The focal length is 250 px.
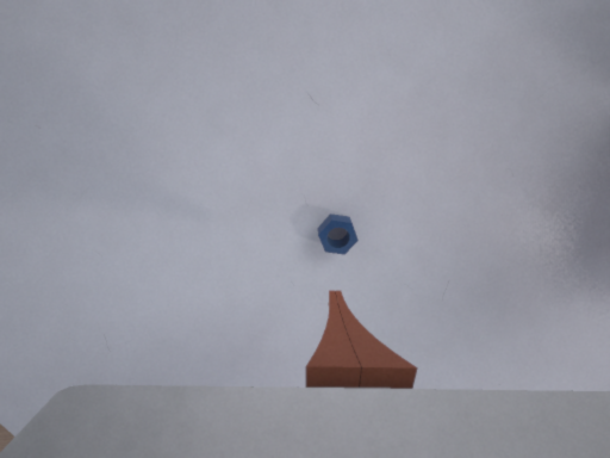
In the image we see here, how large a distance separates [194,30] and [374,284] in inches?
5.26

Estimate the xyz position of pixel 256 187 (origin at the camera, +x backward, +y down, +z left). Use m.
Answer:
(-0.114, -0.019, 0.022)

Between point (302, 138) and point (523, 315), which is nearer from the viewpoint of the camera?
point (302, 138)

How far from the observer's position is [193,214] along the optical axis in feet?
0.39

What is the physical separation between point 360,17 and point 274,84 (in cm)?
3.7

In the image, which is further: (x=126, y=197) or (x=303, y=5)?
(x=126, y=197)

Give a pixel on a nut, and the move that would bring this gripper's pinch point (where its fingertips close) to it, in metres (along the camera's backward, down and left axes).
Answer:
(337,243), offset (-0.026, -0.018, -0.005)

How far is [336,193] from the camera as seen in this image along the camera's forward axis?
0.12m

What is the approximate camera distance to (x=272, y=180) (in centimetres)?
11.3

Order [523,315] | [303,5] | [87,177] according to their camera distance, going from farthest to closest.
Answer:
1. [523,315]
2. [87,177]
3. [303,5]

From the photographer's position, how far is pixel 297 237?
4.88 inches

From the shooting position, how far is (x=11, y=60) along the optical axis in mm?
96

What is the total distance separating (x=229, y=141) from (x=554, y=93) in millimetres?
129

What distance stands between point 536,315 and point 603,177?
77 mm

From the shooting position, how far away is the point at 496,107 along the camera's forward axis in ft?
0.33

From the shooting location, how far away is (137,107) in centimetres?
10.2

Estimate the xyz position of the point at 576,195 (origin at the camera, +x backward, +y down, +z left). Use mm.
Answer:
(-114, -15, -121)

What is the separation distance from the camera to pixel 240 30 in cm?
9.1
